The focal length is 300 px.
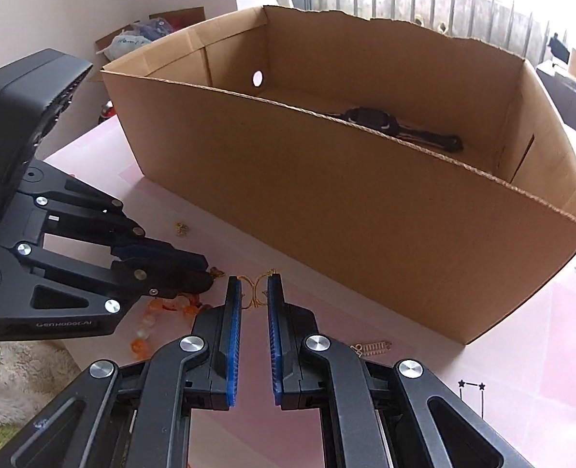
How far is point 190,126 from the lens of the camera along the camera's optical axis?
0.147 metres

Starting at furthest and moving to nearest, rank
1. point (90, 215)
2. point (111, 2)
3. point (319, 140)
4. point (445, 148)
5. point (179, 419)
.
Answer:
point (111, 2), point (445, 148), point (90, 215), point (319, 140), point (179, 419)

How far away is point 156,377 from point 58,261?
7.9 centimetres

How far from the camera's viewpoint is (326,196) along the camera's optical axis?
12.8 centimetres

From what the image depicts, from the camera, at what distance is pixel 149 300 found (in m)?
0.173

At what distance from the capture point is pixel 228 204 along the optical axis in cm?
18.7

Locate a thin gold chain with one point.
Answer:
(256, 292)

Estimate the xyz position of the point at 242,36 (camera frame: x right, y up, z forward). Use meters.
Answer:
(-0.042, 0.201, 0.255)

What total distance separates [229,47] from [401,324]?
0.918 feet

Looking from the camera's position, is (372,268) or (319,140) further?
(372,268)

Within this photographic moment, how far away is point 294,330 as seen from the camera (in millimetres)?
88

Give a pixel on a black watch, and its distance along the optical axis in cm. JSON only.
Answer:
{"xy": [392, 123], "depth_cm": 26.0}

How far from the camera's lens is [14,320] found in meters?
0.065

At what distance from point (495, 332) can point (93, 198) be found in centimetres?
25.7

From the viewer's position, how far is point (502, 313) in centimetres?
11.0

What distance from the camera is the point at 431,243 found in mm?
110

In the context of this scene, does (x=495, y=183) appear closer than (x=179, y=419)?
No

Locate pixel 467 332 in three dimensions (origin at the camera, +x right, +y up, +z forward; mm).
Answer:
(99, -55, 136)

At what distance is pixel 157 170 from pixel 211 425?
0.188 meters
